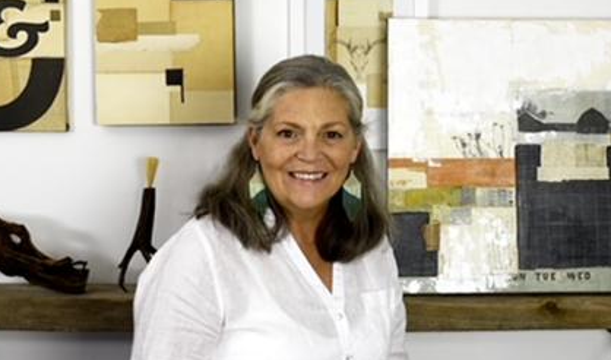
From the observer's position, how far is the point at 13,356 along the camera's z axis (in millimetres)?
2894

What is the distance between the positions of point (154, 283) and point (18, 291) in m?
0.88

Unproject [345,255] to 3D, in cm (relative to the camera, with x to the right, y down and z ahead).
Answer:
(8, 14, 206)

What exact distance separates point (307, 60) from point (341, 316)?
1.60 feet

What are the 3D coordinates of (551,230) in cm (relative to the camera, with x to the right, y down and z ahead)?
(60, 12, 261)

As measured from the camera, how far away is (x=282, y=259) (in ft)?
6.55

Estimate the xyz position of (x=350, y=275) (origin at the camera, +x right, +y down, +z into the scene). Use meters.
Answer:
(0.08, 0.18, 2.06)

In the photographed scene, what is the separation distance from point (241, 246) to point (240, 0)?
95cm

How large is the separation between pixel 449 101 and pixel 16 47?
1091mm

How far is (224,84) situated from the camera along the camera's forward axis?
108 inches

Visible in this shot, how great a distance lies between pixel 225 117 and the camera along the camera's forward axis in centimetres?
275

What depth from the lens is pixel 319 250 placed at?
2.08 meters

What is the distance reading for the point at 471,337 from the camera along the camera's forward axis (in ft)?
9.12

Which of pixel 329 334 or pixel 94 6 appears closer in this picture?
pixel 329 334

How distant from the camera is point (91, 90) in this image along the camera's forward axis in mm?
2816

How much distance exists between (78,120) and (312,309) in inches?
42.9

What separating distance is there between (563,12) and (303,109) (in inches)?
37.9

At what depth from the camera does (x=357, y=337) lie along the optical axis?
2.02m

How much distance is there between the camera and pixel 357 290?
206 cm

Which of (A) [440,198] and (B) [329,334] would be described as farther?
(A) [440,198]
